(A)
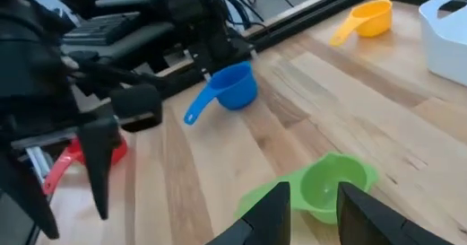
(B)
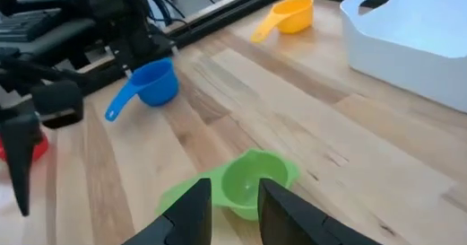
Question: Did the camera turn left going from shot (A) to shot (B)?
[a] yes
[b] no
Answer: [b] no

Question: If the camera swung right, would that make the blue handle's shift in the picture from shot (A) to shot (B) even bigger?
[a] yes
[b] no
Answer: [a] yes

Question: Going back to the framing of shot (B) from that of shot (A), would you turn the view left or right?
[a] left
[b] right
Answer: [b] right

